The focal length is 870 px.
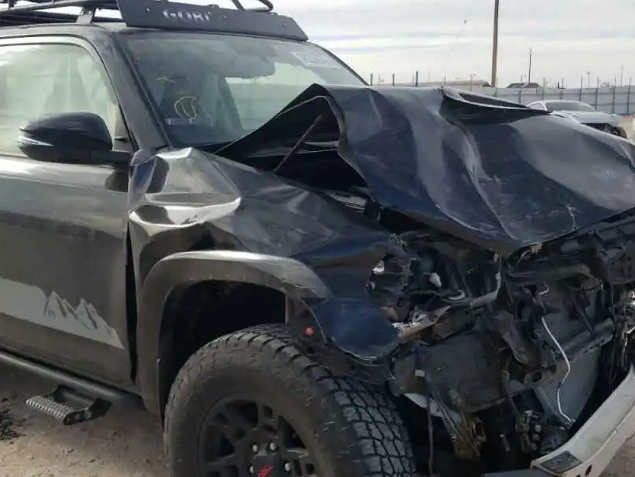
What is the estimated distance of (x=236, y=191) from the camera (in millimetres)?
2962

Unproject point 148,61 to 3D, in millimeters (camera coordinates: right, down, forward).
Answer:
(-711, -744, 3639)

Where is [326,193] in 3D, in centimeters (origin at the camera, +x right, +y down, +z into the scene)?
(3, -16, 308)

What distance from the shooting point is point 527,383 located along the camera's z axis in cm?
303

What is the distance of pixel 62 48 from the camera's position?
3.80m

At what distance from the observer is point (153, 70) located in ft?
11.9

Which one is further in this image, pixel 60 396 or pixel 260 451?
pixel 60 396

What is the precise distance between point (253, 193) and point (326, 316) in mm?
574

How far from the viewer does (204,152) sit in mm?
3193

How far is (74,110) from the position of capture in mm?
3668

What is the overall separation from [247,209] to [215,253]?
0.60 ft

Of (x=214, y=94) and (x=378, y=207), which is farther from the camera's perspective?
(x=214, y=94)

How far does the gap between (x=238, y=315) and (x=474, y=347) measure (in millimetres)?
935

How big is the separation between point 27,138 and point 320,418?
1.53 meters

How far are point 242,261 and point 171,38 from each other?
4.95 ft

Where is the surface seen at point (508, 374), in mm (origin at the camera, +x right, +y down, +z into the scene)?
(638, 458, 2966)

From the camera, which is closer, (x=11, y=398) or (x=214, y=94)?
(x=214, y=94)

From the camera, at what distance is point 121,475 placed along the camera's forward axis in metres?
3.95

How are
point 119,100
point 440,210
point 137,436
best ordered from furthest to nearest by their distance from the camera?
1. point 137,436
2. point 119,100
3. point 440,210

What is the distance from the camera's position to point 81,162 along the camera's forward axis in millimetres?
3398

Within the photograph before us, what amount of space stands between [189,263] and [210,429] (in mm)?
593

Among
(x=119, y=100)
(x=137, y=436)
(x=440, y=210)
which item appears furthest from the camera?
(x=137, y=436)

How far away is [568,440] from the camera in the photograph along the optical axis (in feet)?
9.83
